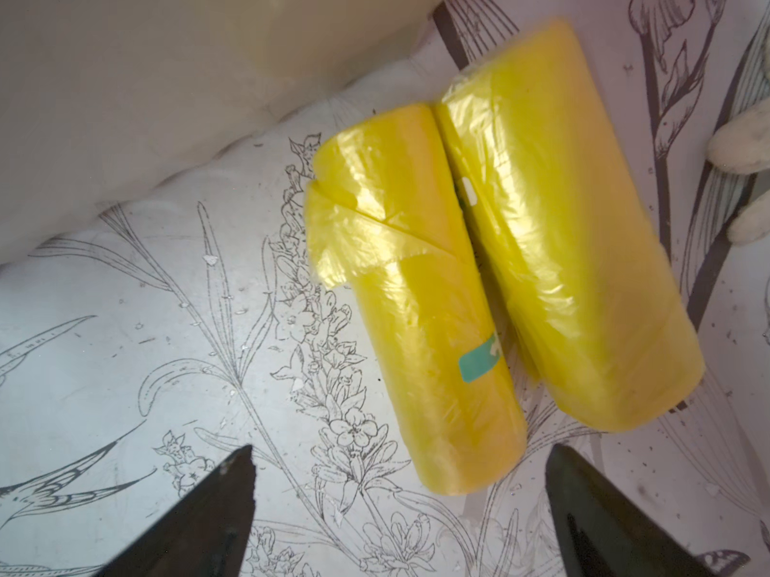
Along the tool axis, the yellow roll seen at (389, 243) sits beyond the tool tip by 4 cm.
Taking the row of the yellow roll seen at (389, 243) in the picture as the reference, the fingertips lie below it.
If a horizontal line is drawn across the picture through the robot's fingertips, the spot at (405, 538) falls below it.
